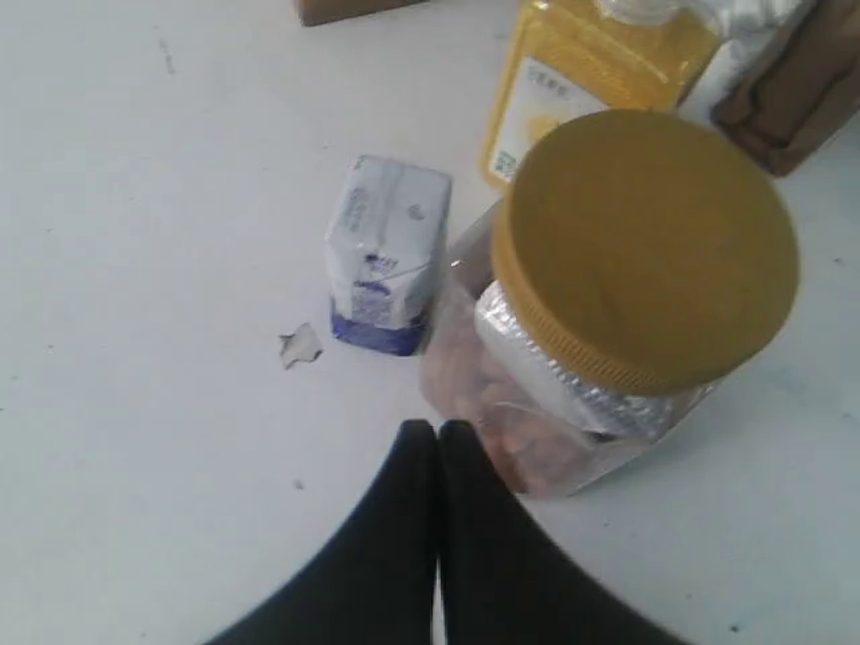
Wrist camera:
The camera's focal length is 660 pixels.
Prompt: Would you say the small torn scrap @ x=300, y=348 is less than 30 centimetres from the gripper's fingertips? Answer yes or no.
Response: Yes.

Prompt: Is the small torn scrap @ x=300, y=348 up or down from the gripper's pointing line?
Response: down

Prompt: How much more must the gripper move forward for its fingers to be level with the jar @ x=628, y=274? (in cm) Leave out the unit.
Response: 8.5

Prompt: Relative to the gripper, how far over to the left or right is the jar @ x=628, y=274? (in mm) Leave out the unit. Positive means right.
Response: +57

